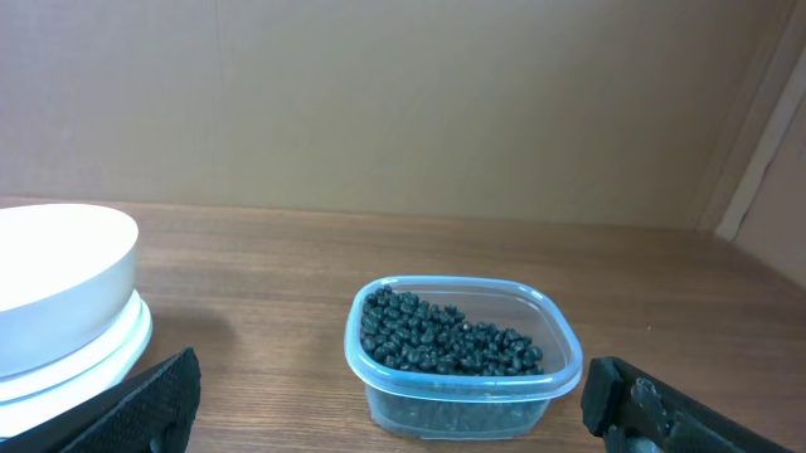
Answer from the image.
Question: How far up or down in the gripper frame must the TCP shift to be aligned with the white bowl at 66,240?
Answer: Down by 8.9 centimetres.

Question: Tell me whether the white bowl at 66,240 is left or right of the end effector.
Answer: Left.

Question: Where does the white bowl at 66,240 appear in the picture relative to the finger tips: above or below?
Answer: Above.

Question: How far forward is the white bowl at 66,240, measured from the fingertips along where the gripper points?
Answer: About 24.5 centimetres.

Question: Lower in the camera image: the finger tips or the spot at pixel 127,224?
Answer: The finger tips.

